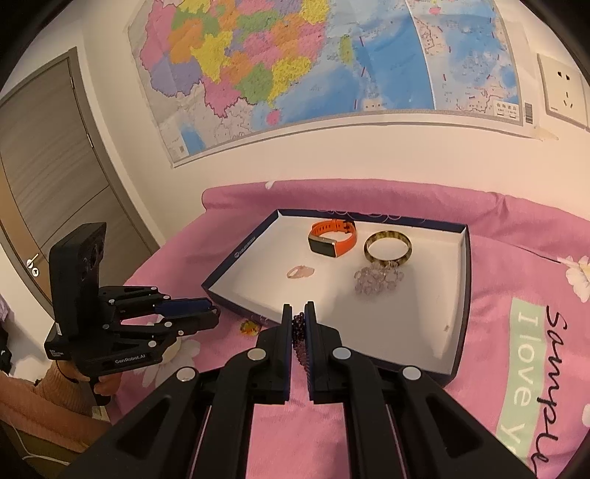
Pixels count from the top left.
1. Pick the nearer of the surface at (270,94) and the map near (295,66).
The closer one is the map near (295,66).
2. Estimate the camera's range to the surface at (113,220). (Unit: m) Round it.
I'd say 1.06 meters.
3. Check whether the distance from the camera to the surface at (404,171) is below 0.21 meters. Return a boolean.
false
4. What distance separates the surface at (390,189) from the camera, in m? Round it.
Its depth is about 0.32 meters.
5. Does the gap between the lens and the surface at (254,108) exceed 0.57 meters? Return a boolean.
false
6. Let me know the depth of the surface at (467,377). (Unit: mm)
Around 129 millimeters.
